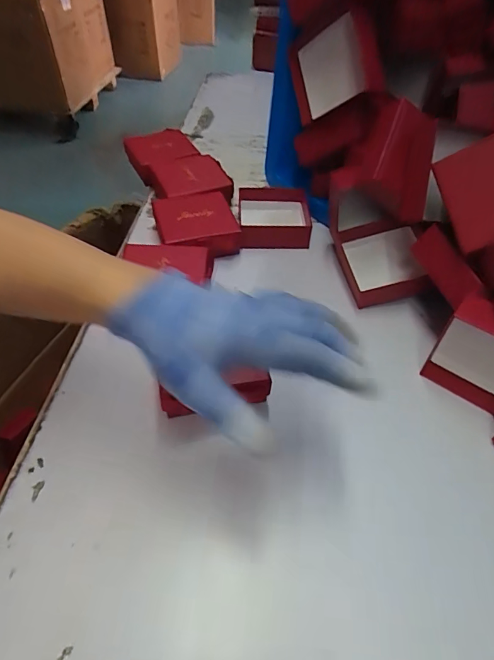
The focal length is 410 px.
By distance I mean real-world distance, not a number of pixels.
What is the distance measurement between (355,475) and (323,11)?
434 mm

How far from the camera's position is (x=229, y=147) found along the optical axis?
733 mm

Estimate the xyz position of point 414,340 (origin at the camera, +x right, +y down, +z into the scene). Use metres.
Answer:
(0.163, 0.010, 0.399)

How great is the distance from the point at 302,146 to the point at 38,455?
42.4 centimetres

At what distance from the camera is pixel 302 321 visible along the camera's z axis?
24.0cm

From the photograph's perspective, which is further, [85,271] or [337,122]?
[337,122]

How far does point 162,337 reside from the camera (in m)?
0.23

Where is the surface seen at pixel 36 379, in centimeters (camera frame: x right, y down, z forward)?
(-45.1, 10.6, 88.0)

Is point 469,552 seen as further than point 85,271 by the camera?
Yes

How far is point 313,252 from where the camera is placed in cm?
51.0

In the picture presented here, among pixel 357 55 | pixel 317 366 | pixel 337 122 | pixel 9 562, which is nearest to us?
pixel 317 366

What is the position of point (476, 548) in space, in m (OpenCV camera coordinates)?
(0.164, 0.156, 0.293)

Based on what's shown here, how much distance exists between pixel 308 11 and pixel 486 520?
0.47 m

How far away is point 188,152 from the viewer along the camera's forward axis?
2.057 feet

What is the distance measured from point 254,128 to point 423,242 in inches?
33.75

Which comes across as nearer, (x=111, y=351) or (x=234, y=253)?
(x=111, y=351)

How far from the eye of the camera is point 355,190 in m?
0.43

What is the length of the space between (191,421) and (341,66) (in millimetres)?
477

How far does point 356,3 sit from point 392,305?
296 mm

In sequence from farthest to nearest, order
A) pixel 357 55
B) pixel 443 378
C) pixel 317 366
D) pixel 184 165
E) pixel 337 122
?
pixel 184 165 → pixel 357 55 → pixel 337 122 → pixel 443 378 → pixel 317 366

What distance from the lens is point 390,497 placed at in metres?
0.32

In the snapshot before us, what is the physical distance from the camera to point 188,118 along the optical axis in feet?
2.69

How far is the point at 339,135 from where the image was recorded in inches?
17.51
